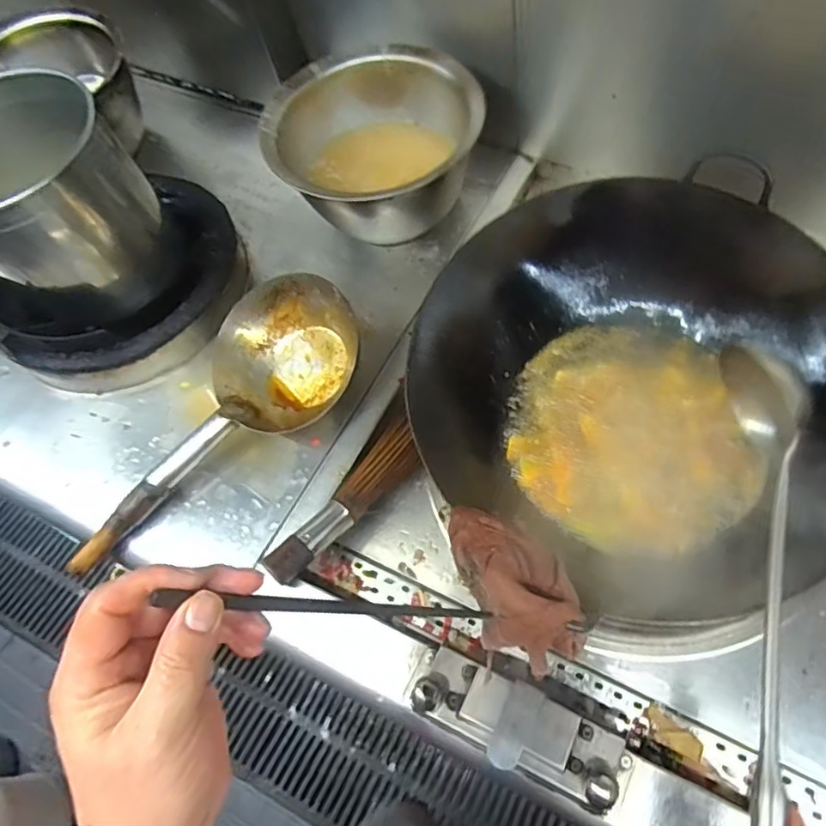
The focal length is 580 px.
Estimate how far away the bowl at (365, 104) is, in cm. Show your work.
Edge pixels: (259, 131), (482, 131)
Actual span ≈ 31.1 cm
Span in pixels = 482 - 259 = 223 px
Depth = focal length · actual span / span in pixels = 580 · 31.1 / 223 = 80.9 cm
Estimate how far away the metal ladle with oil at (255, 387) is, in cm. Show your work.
Edge pixels: (282, 274), (89, 571)
Actual span ≈ 42.9 cm
Span in pixels = √((282 - 89)² + (571 - 274)²) = 354 px
Depth = focal length · actual span / span in pixels = 580 · 42.9 / 354 = 70.3 cm
